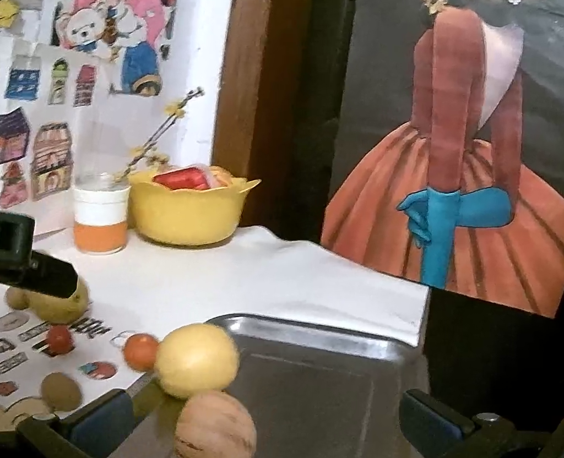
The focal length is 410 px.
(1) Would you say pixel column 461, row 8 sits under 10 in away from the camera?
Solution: Nope.
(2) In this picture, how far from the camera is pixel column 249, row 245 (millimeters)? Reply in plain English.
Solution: From the viewpoint of this photo, pixel column 249, row 245 is 669 mm away.
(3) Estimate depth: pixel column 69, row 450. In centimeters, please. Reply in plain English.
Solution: The camera sees pixel column 69, row 450 at a depth of 6.3 cm.
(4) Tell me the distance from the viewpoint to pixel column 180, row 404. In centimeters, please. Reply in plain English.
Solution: The distance from the camera to pixel column 180, row 404 is 26.4 cm.
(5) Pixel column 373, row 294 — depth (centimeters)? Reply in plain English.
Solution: The distance between the lens and pixel column 373, row 294 is 54.1 cm.
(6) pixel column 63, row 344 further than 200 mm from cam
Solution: Yep.
